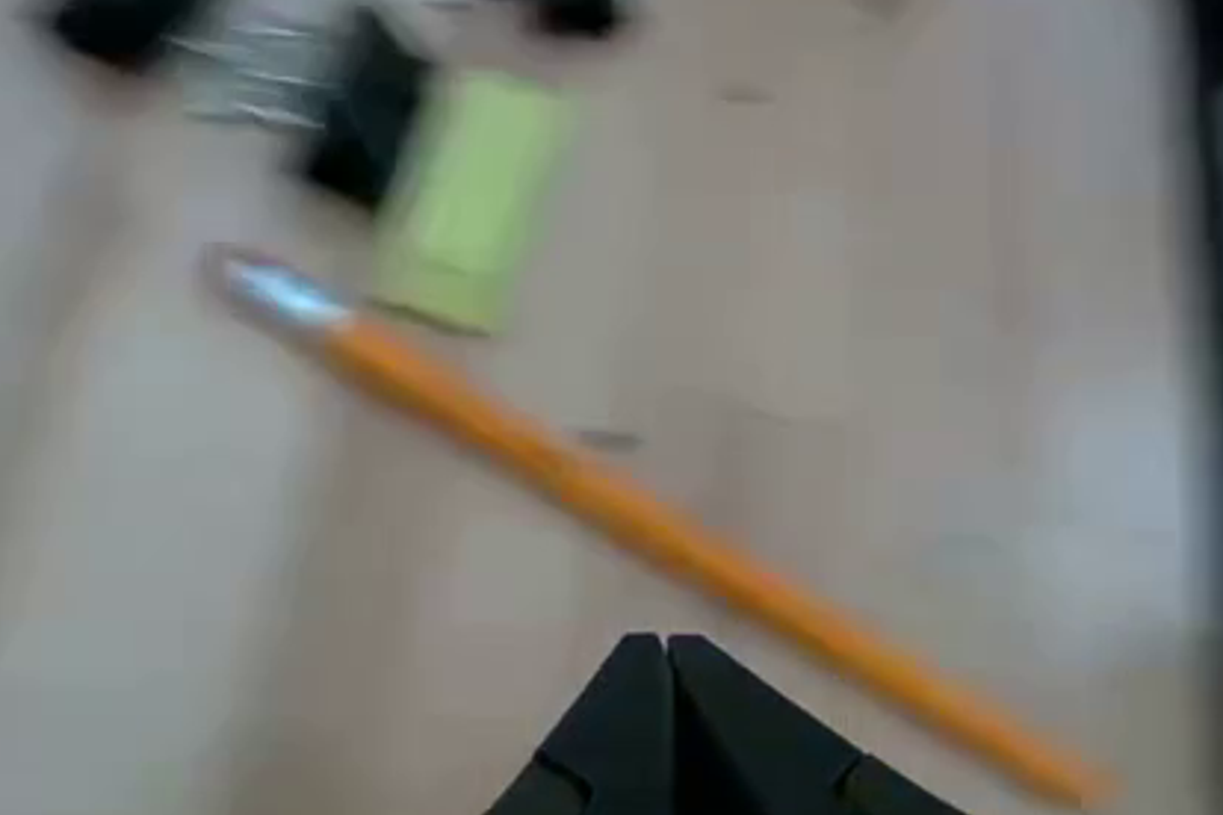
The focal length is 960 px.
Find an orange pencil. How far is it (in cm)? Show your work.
Position in the image: (270, 287)
Edges: (206, 252), (1089, 803)
Size in the image = √((1089 − 206)² + (803 − 252)²) = 1041 px
Actual size ≈ 18.1 cm
Distance from the camera = focal length × actual size ÷ size in the image = 960 × 18.1 ÷ 1041 = 16.7 cm
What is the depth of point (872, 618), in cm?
17.2
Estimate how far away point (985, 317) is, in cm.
20.1
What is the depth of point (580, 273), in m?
0.175
